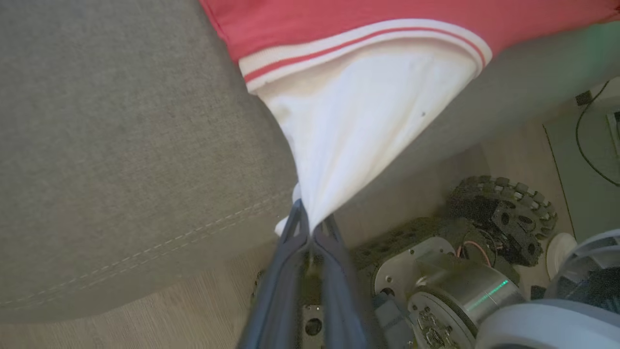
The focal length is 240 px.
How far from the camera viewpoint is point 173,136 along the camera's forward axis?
0.127 metres

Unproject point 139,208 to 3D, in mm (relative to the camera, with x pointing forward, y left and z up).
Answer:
(131, 96, -13)

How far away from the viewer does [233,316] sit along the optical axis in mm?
502

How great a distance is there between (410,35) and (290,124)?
7.7cm

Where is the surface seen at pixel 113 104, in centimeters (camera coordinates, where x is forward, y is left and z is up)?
(11.6, 10.0, 4.1)

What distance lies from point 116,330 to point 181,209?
496 millimetres

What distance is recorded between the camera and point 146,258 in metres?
0.141

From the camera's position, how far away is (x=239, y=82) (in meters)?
0.134

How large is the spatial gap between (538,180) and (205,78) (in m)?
0.963

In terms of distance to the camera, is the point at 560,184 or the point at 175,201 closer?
the point at 175,201

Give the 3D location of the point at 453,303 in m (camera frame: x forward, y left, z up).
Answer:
(0.291, -0.180, -0.148)

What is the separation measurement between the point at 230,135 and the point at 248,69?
3.8 cm

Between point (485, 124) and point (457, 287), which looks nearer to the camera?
point (485, 124)

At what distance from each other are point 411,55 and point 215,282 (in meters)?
0.522

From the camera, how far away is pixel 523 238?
0.462 metres

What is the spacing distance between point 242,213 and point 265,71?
8.9 centimetres

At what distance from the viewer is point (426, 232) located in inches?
17.26

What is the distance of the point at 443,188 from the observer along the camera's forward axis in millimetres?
603

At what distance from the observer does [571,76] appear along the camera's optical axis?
0.256 metres

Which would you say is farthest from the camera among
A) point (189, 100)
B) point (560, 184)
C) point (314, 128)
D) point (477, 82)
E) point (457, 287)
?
point (560, 184)

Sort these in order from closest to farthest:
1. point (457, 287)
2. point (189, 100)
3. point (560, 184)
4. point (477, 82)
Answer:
point (189, 100)
point (477, 82)
point (457, 287)
point (560, 184)

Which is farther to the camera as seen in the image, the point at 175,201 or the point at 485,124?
the point at 485,124

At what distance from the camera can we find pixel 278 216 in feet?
0.565
